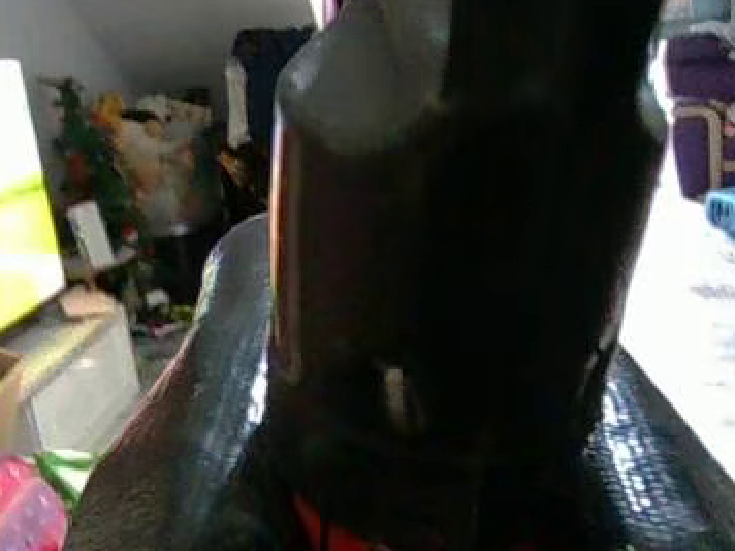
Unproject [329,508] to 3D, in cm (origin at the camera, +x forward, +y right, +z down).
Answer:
(6.1, -0.3, 1.7)

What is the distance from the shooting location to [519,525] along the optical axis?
6.2cm

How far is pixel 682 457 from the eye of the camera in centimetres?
6.4

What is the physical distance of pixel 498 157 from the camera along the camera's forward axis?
5.8 centimetres

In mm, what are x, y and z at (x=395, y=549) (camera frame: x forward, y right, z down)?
(61, 2, 20)

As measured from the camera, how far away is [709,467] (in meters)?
0.064

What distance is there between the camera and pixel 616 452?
0.063 metres

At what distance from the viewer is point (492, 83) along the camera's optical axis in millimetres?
56

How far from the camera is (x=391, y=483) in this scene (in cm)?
5.9

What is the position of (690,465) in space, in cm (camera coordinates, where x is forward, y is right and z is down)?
(6.3, 2.4, 1.4)

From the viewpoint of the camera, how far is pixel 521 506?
2.39 inches

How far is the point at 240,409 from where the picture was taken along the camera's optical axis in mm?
64
